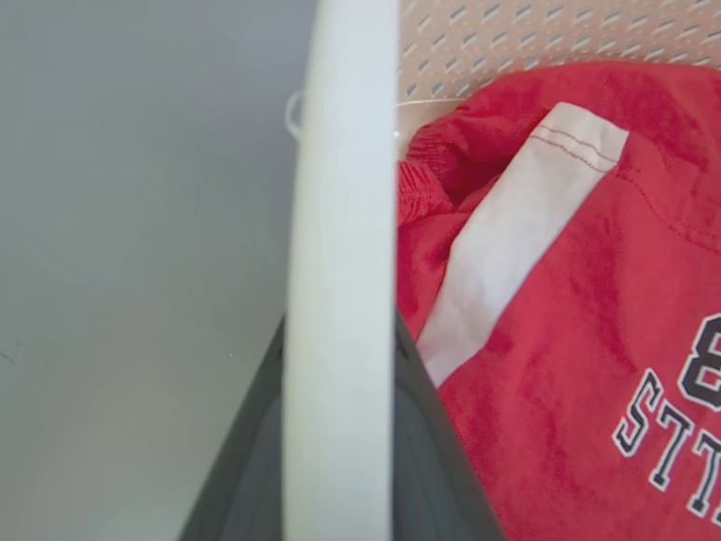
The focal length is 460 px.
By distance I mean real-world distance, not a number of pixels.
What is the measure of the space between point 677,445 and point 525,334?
0.173ft

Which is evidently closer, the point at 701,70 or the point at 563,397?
the point at 563,397

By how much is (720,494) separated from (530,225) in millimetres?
91

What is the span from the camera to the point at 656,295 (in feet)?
0.464

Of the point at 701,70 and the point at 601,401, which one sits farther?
the point at 701,70

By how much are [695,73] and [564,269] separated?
0.122 m

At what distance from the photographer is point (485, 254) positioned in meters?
0.140

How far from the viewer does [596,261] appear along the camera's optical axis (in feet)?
0.464

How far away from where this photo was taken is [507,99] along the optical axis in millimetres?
191

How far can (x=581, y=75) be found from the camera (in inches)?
7.48

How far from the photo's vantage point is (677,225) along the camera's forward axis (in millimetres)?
147

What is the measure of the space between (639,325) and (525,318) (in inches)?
1.32

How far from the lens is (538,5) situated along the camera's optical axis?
0.545 feet

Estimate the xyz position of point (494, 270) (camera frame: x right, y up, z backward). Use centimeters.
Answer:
(3.9, 0.0, -14.0)

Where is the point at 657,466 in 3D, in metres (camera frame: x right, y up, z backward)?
(0.083, -0.055, -0.133)

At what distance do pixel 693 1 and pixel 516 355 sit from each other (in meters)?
0.153

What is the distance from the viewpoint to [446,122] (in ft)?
0.614

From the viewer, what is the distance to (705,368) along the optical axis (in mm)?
141

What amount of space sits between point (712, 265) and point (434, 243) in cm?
8.6

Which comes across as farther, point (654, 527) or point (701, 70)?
point (701, 70)

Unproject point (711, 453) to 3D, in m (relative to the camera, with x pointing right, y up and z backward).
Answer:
(0.099, -0.052, -0.134)
